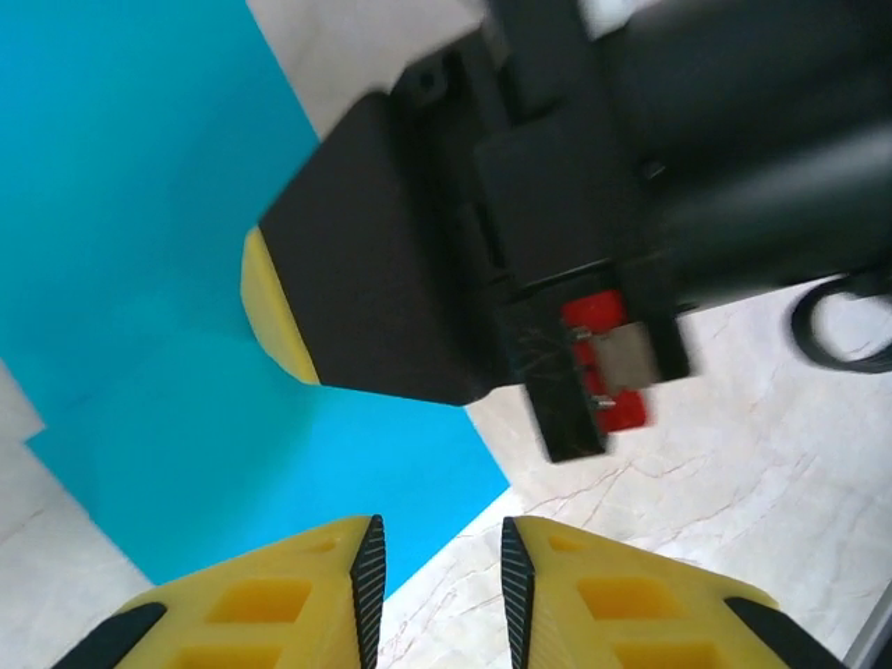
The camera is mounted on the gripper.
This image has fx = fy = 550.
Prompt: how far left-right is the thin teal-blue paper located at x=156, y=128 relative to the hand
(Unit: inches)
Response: Left 2.9 inches

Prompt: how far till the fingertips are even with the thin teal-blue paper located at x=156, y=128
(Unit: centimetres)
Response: 8.1 centimetres

